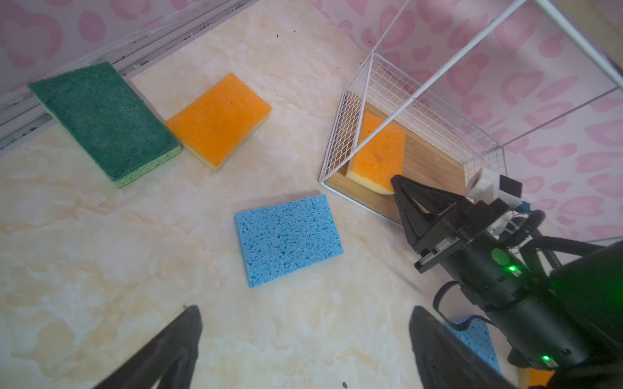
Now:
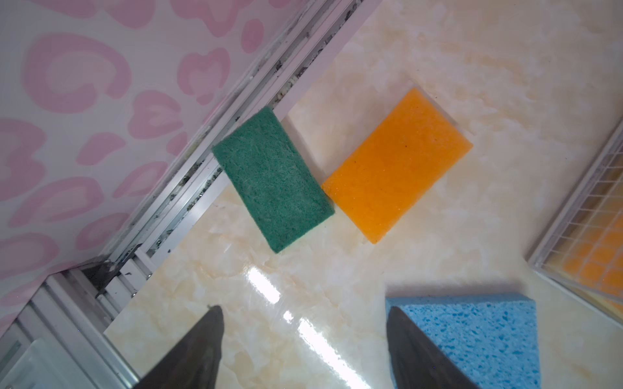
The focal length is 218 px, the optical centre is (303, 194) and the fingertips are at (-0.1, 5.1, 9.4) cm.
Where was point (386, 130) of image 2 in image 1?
[216, 92]
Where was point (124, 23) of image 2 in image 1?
out of view
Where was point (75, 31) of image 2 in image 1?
out of view
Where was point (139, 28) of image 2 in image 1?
out of view
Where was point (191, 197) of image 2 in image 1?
out of view
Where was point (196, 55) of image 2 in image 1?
[18, 7]
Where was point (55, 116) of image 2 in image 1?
out of view
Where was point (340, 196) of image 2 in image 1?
[183, 131]
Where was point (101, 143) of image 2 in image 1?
out of view
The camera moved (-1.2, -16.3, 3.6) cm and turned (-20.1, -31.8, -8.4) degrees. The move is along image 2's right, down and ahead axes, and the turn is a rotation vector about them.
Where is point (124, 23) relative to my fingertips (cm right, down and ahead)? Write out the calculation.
Same point in image 1: out of view, so can't triangulate
Depth by eye ~ 14.9 cm
Right of the camera ~ -12.3 cm
Down from the camera ~ -11.0 cm
From the fingertips = (right, down, depth) - fingertips = (-12.3, -11.0, 14.9) - (-0.1, 5.1, 9.4) = (-12.2, -16.1, 5.5) cm
Between the fingers? no
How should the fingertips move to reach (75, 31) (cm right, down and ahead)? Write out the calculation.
Same point in image 1: out of view, so can't triangulate
Depth by eye ~ 13.4 cm
Right of the camera ~ -14.0 cm
Down from the camera ~ -9.4 cm
From the fingertips = (right, down, depth) - fingertips = (-14.0, -9.4, 13.4) - (-0.1, 5.1, 9.4) = (-13.9, -14.5, 4.0) cm
Between the fingers? no
